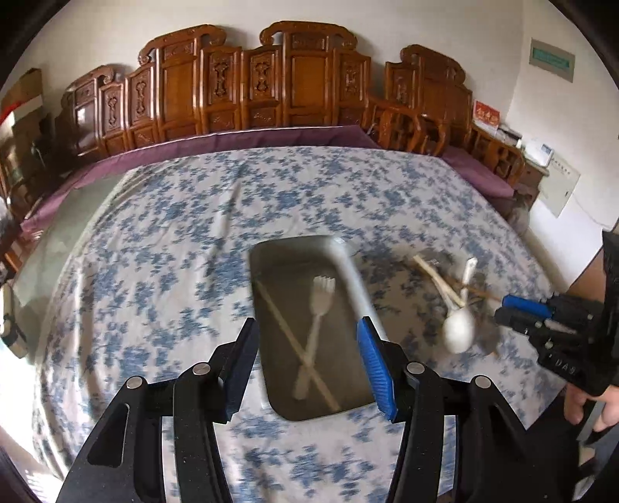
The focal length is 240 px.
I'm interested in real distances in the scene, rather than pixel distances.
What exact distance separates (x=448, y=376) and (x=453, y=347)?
0.04m

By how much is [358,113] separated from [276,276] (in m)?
1.22

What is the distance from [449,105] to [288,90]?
3.416ft

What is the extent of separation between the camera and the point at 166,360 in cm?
22.8

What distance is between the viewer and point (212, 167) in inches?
21.05

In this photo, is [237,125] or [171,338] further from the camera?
[237,125]

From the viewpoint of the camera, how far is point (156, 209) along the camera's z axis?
41.3 cm

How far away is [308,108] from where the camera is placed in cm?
108.0

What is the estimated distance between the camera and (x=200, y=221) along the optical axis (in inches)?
15.40

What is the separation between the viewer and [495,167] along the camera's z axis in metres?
1.05

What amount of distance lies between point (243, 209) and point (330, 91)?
105.3 centimetres

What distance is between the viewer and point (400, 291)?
31.9 cm

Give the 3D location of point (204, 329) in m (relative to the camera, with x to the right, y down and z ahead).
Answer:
(-0.127, 0.080, 0.262)

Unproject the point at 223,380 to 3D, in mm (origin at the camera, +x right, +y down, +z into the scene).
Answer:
(-31, 42, 74)

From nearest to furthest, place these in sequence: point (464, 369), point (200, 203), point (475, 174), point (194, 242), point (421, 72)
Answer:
point (464, 369) → point (194, 242) → point (200, 203) → point (475, 174) → point (421, 72)

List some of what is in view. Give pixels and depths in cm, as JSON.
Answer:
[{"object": "tray", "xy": [271, 262], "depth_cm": 31.0}]

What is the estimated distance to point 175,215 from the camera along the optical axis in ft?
1.32

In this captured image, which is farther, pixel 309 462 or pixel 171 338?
pixel 171 338
